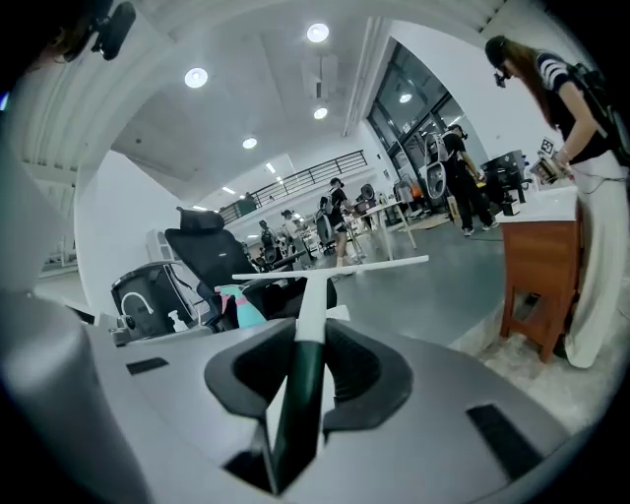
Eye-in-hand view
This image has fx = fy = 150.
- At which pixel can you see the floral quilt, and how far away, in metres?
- floral quilt not visible
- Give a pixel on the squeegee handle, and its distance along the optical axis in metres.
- (311, 300), 0.11 meters
